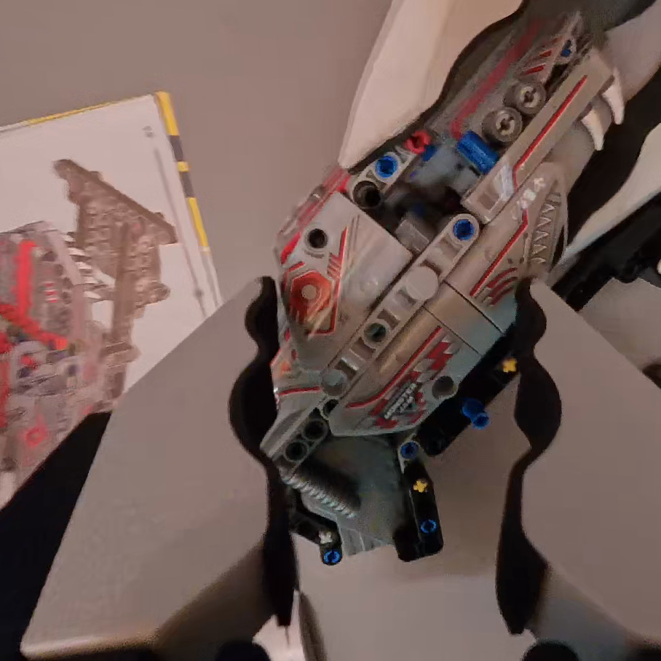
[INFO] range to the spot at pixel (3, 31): 21.9 cm
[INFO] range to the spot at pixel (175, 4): 21.2 cm
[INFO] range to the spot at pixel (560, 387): 9.4 cm
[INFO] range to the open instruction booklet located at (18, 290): 22.8 cm
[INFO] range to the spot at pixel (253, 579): 7.0 cm
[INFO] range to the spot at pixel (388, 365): 14.0 cm
